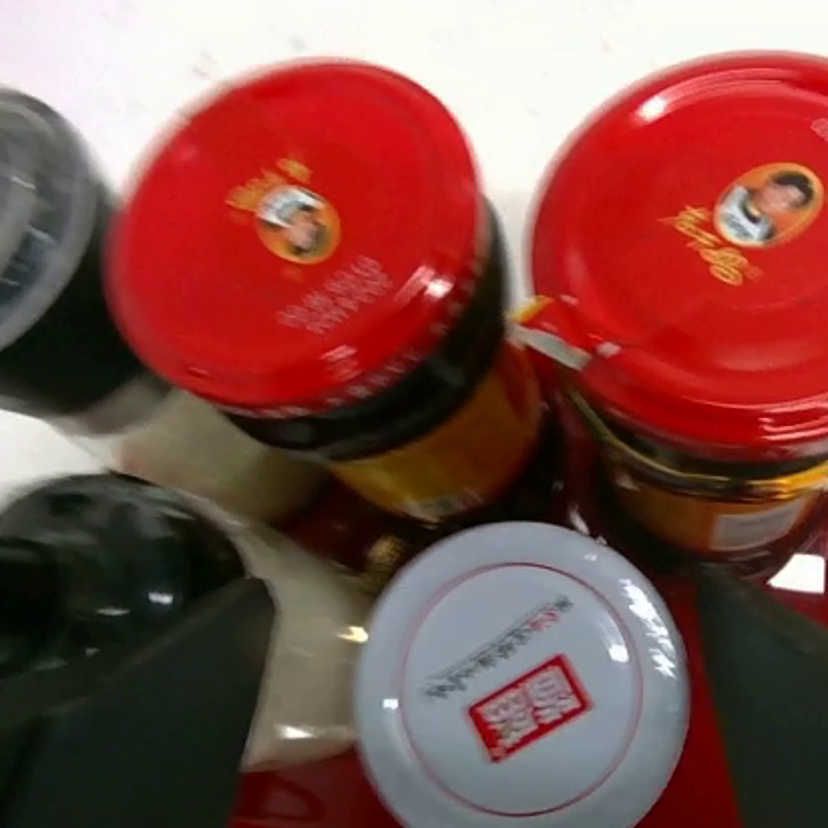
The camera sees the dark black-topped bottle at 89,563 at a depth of fourteen centimetres.
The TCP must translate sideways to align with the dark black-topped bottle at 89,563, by seven centimetres left.
